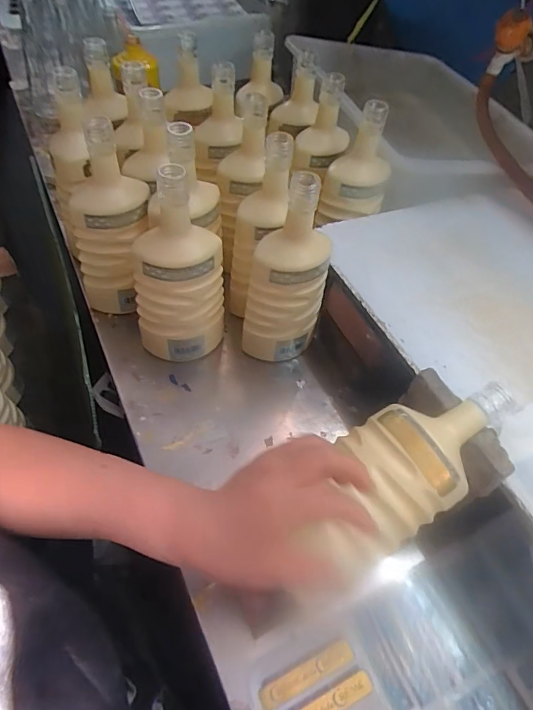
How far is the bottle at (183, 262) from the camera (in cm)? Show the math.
Opposite edges: (174, 163), (181, 361)
Actual size: about 22.9 cm
Size in the image = sqrt((181 - 174)^2 + (361 - 163)^2) = 198 px
Focal length: about 440 px
Depth = focal length * actual size / size in the image = 440 * 22.9 / 198 = 50.9 cm
